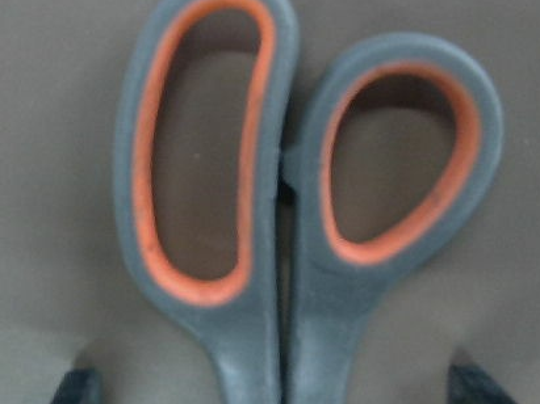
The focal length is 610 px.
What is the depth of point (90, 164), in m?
0.139
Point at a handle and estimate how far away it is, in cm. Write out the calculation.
Location: (227, 311)
Edge pixels: (116, 206), (274, 214)
Size in pixels = sqrt((274 - 116)**2 + (214 - 206)**2) = 158 px
Real size ~ 3.5 cm
Distance = focal length * real size / size in pixels = 610 * 3.5 / 158 = 13.5 cm
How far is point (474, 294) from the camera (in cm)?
14.1
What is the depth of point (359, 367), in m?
0.144
